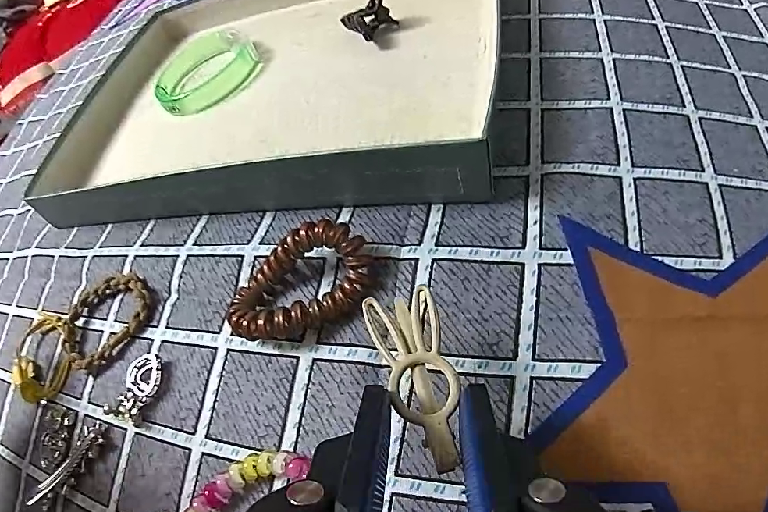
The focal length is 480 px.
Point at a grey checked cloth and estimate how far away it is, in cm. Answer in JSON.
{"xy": [674, 105], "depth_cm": 19.8}
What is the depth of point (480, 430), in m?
0.10
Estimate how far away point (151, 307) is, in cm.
20.0
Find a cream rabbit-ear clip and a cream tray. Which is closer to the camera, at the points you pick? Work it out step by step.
Cream rabbit-ear clip: at (401, 341), depth ≈ 13.2 cm
Cream tray: at (340, 119), depth ≈ 23.0 cm
Comparison: 13.2 < 23.0
Closer: cream rabbit-ear clip
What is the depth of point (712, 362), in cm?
14.0
